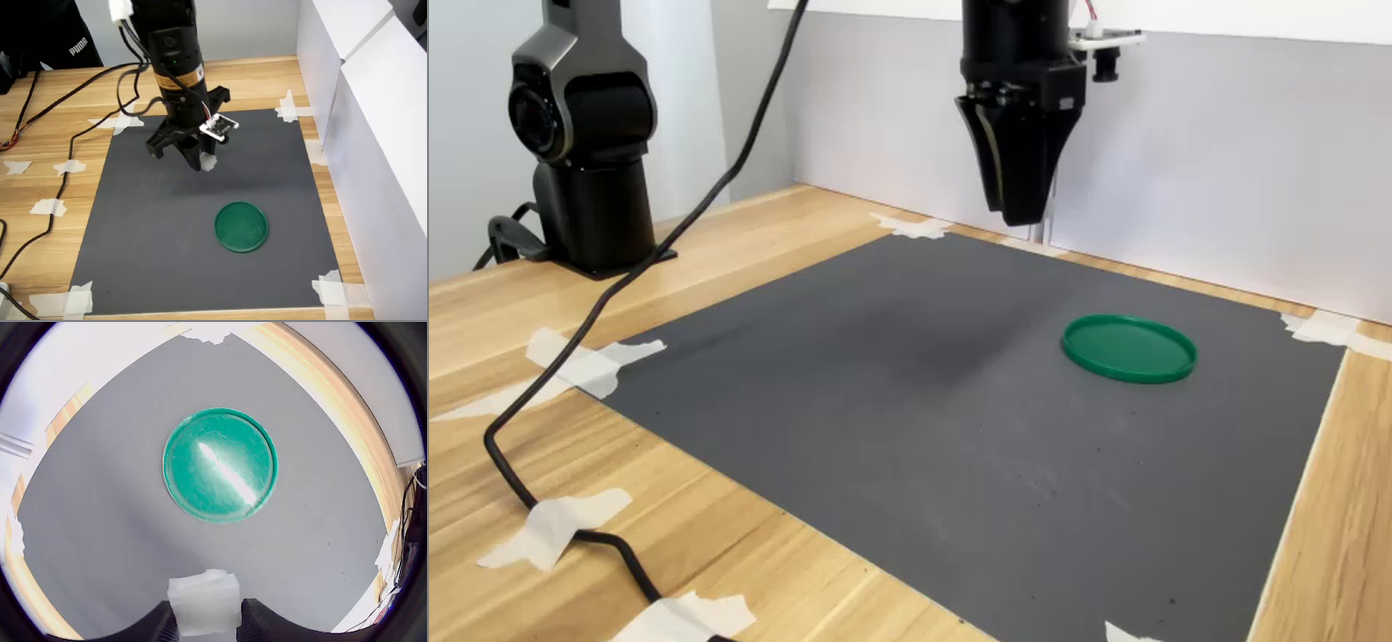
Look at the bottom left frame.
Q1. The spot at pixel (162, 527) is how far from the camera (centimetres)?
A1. The camera is 16.4 centimetres from the spot at pixel (162, 527).

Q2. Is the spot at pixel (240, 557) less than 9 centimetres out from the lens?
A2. no

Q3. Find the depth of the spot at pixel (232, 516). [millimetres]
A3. Estimated at 165 millimetres.

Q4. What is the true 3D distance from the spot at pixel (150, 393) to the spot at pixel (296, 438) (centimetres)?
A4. Straight line: 13.3 centimetres.

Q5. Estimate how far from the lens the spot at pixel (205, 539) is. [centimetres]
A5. Approximately 16.4 centimetres.

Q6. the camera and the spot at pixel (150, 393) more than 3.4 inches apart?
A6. yes

